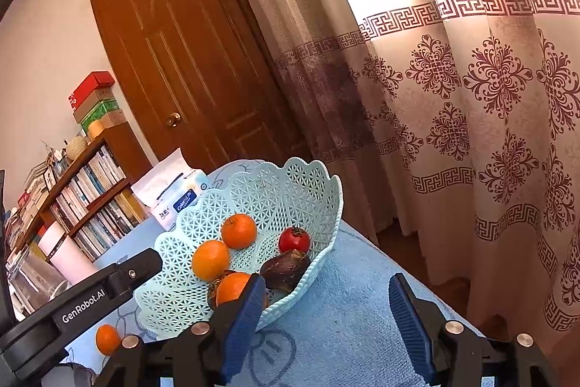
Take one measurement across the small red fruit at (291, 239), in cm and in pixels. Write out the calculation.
Physical span ≈ 2.7 cm
Opposite edges: (279, 239), (309, 239)
Apparent span = 309 − 279 = 30 px
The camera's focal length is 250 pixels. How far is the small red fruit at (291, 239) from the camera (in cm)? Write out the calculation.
Depth = focal length × physical span ÷ apparent span = 250 × 2.7 ÷ 30 = 22.5 cm
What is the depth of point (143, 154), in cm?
107.0
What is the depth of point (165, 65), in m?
0.92
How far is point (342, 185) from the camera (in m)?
1.01
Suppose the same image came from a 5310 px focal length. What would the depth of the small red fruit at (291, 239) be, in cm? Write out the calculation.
Depth = focal length × physical span ÷ apparent span = 5310 × 2.7 ÷ 30 = 477.9 cm
